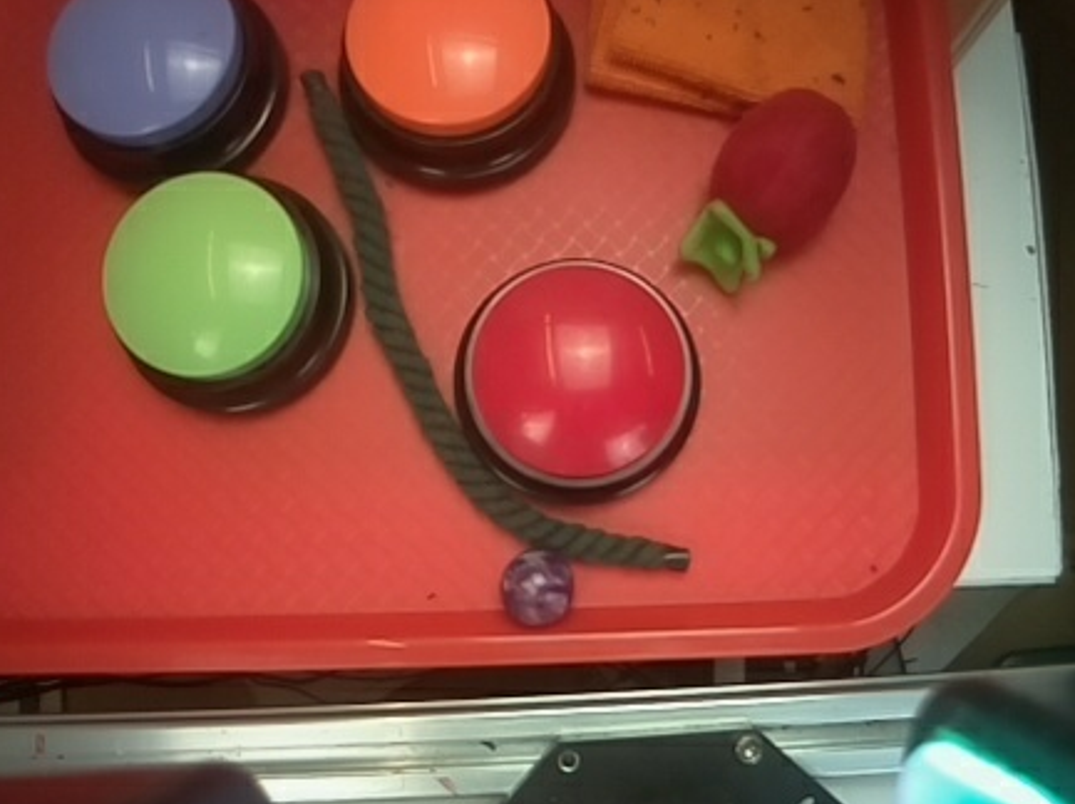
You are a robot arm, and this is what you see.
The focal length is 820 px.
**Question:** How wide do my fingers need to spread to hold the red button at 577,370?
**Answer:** 7.9 centimeters.

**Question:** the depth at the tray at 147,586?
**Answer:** 29.1 centimeters.

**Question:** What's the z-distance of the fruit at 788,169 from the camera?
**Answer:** 26.9 centimeters.

